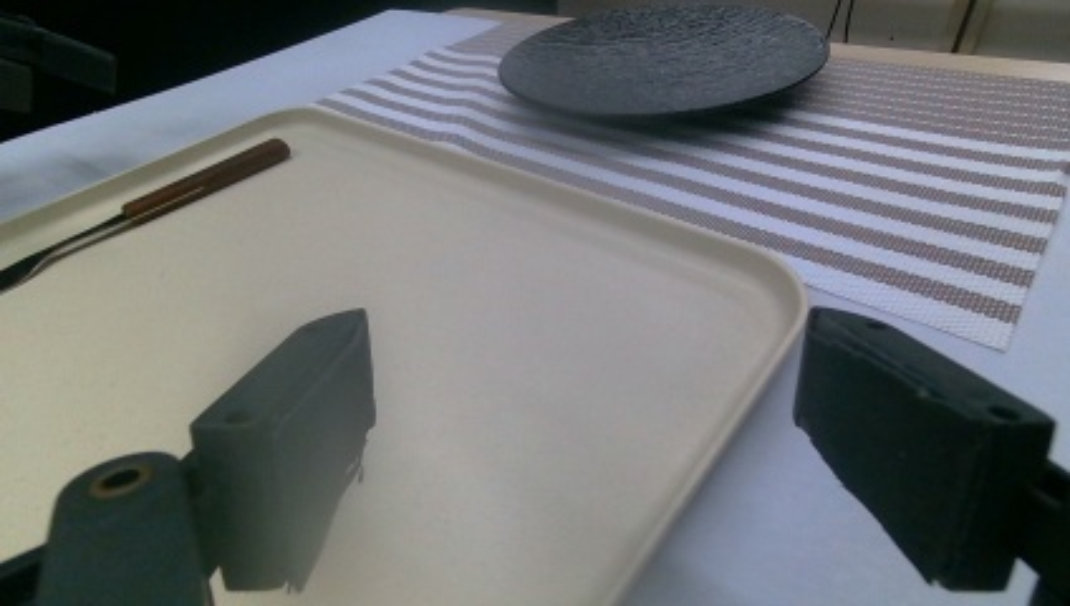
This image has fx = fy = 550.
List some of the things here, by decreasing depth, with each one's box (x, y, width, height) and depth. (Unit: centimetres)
black round plate: [500, 5, 328, 114]; 37.6 cm
fork with wooden handle: [0, 139, 290, 154]; 30.6 cm
striped placemat: [318, 25, 752, 323]; 23.6 cm
beige tray: [0, 109, 805, 497]; 18.4 cm

